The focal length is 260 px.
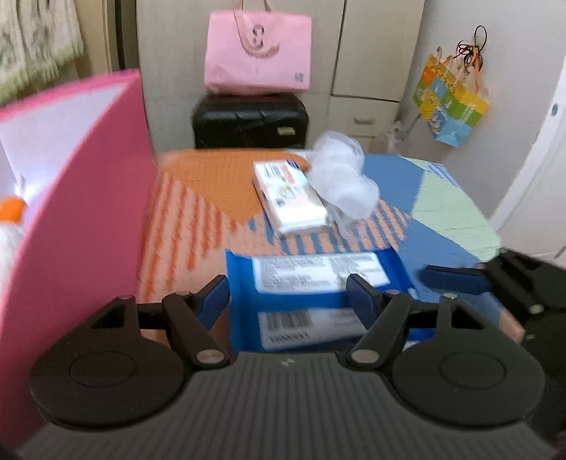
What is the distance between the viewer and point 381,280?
0.170 metres

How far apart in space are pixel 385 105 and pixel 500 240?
0.952m

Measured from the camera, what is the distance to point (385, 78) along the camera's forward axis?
924mm

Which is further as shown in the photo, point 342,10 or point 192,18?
point 342,10

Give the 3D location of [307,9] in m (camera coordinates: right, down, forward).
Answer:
(0.074, -0.700, 0.679)

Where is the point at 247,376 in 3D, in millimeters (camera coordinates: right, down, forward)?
(-8, 34, 50)

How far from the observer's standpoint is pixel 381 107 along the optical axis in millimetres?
1025

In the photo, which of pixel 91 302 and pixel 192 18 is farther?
pixel 192 18

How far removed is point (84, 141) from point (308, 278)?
148 millimetres

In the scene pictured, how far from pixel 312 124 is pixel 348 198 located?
909 millimetres

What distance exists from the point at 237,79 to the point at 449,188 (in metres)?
0.639

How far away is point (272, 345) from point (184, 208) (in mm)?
147

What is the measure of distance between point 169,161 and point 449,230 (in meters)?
0.311

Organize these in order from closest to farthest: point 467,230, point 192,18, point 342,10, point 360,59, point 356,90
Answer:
point 467,230, point 192,18, point 342,10, point 360,59, point 356,90

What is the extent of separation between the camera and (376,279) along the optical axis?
0.560 feet

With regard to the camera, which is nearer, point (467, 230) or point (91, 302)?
point (91, 302)

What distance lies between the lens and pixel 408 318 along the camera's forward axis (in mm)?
87

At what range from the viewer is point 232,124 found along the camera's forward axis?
0.715 m

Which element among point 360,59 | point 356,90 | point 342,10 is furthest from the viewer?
point 356,90

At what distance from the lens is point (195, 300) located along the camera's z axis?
0.344ft

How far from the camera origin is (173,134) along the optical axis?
2.971 feet

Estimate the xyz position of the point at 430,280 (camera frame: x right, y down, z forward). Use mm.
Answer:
(113, 48, 179)

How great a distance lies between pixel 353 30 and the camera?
2.482ft
